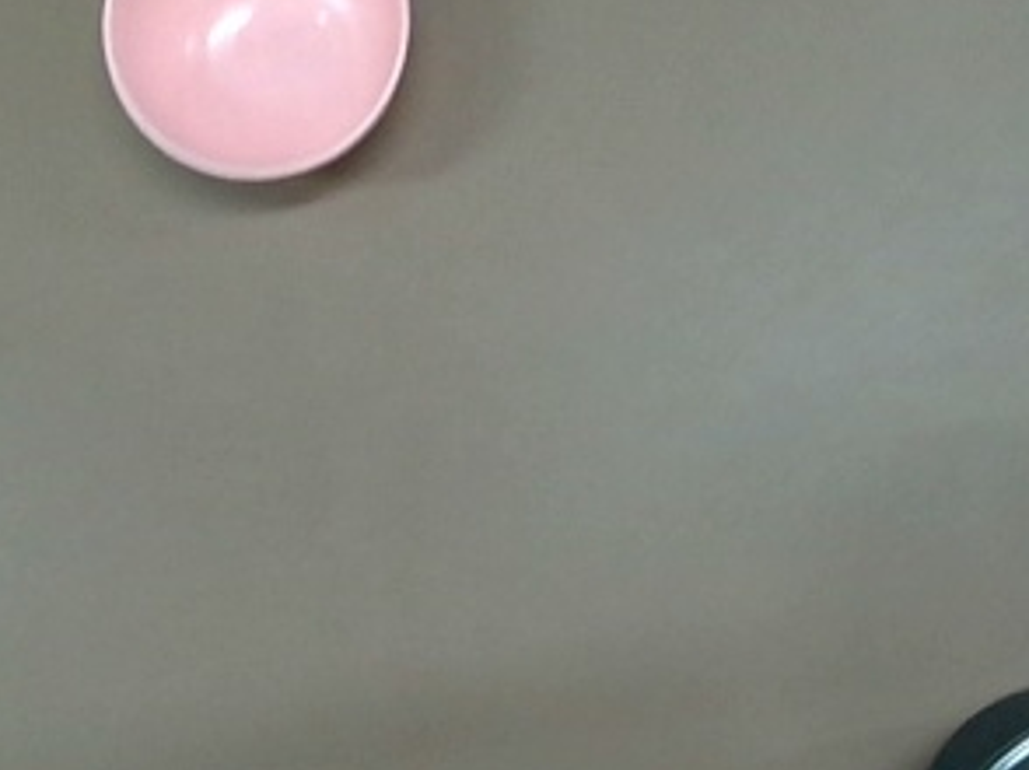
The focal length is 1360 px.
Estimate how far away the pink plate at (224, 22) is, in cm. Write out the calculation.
Actual size ≈ 13.9 cm
Edges: (106, 22), (407, 22)
Size in pixels = 407 − 106 = 301 px
Distance = focal length × actual size / size in pixels = 1360 × 13.9 / 301 = 62.8 cm
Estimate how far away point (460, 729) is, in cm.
64.7
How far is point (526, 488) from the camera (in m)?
0.64
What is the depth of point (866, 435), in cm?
63.2
